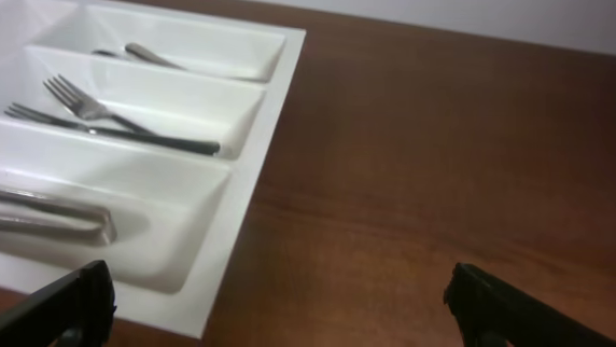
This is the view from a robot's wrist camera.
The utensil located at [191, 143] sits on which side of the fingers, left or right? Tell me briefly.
The answer is left.
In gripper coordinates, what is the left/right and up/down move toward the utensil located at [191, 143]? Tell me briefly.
The gripper should go 0.082 m left and 0.055 m down.
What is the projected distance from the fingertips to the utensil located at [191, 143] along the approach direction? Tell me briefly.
Around 0.220 m forward.
